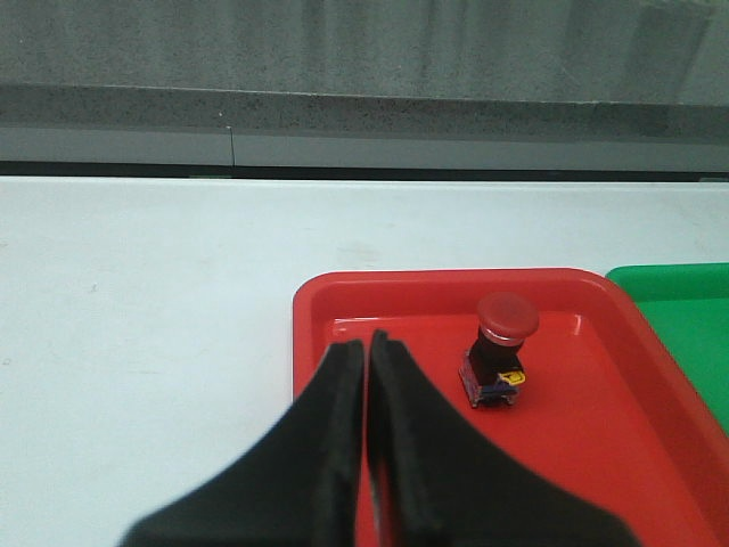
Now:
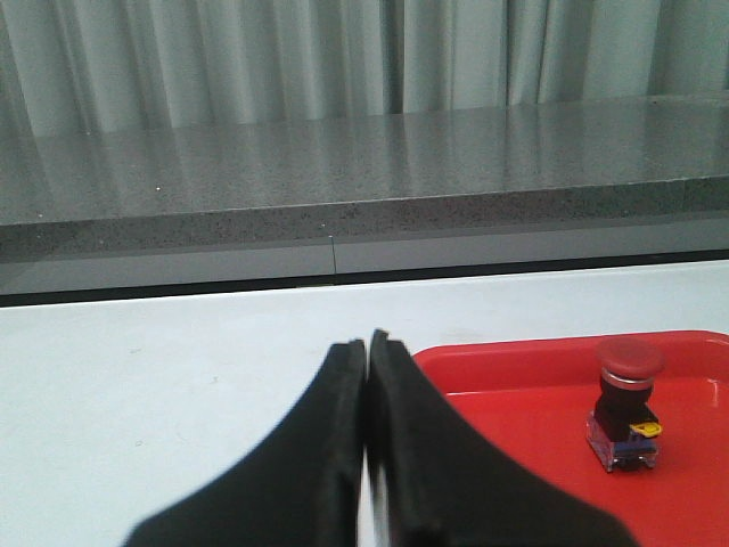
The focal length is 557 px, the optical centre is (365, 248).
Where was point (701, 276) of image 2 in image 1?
[589, 199]
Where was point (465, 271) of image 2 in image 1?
[370, 174]
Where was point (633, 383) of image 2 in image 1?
[507, 340]
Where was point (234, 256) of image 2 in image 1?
[116, 138]
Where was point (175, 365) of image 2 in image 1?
[48, 267]
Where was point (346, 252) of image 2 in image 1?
[246, 144]
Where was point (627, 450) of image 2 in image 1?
[492, 392]
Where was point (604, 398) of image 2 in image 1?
[479, 344]
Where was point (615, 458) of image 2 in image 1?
[481, 397]
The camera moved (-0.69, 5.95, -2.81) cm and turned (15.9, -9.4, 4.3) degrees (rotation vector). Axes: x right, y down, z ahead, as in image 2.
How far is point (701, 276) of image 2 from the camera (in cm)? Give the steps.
Match in image 1: (589, 199)
Lens distortion: small
Without the rotation = (589, 199) rotated by (-15.9, 9.4, -4.3) degrees = (708, 335)
Shift in y = 335 - 276 = 59 px
Pixels from centre = 335 - 248 = 87 px
Depth = (focal length · move down - pixels from centre · move ahead) / shift = (557 · 5.95 - 87 · (-2.81)) / 59 = (3314.15 - (-244.47)) / 59 = 3558.62 / 59 = 60.3 cm
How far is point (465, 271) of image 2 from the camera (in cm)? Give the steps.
Match in image 1: (370, 174)
Lens distortion: small
Without the rotation = (370, 174) rotated by (-15.9, 9.4, -4.3) degrees = (463, 326)
Shift in y = 326 - 271 = 55 px
Pixels from centre = 326 - 248 = 78 px
Depth = (focal length · move down - pixels from centre · move ahead) / shift = (557 · 5.95 - 78 · (-2.81)) / 55 = (3314.15 - (-219.18)) / 55 = 3533.33 / 55 = 64.2 cm
